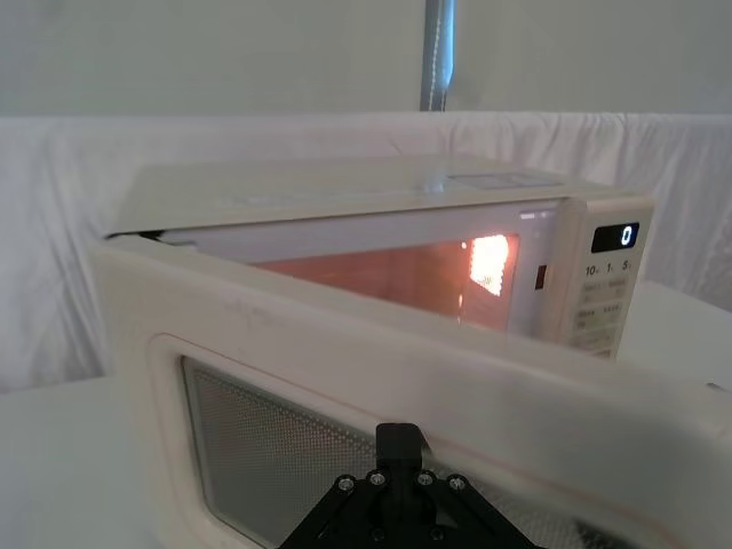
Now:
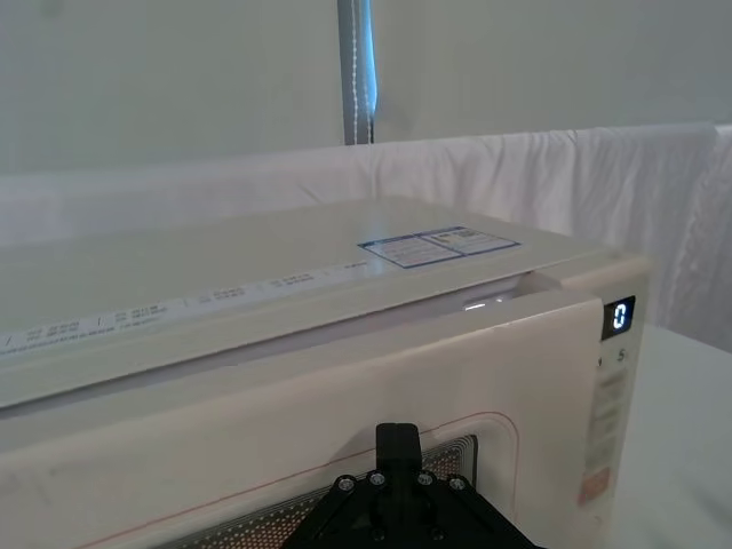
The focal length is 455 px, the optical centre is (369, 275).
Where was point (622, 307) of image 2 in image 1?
[629, 229]
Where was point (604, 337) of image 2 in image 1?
[613, 248]
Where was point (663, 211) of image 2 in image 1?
[703, 195]
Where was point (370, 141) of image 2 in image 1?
[442, 109]
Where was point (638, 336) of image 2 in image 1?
[640, 255]
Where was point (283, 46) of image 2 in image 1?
[377, 23]
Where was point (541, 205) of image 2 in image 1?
[587, 177]
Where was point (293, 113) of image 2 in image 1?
[379, 82]
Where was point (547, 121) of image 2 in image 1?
[603, 106]
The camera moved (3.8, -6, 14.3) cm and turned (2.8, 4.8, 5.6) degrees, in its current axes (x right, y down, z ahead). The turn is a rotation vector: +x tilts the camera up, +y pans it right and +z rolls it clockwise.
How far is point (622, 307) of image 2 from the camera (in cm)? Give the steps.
Same point in image 1: (629, 229)
Lens distortion: small
With the camera's turn undone = (629, 229) rotated by (-2.8, -4.8, -5.6) degrees = (575, 231)
Shift in y = 231 - 307 = -76 px
Pixels from centre = 231 - 275 = -44 px
Depth = (focal length * move down - pixels from centre * move ahead) / shift = (455 * (-6) - (-44) * 14.3) / (-76) = (-2730 - (-629.2)) / (-76) = -2100.8 / (-76) = 27.6 cm
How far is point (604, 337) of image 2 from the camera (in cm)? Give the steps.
Same point in image 1: (613, 248)
Lens distortion: small
With the camera's turn undone = (613, 248) rotated by (-2.8, -4.8, -5.6) degrees = (563, 250)
Shift in y = 250 - 337 = -87 px
Pixels from centre = 250 - 275 = -25 px
Depth = (focal length * move down - pixels from centre * move ahead) / shift = (455 * (-6) - (-25) * 14.3) / (-87) = (-2730 - (-357.5)) / (-87) = -2372.5 / (-87) = 27.3 cm
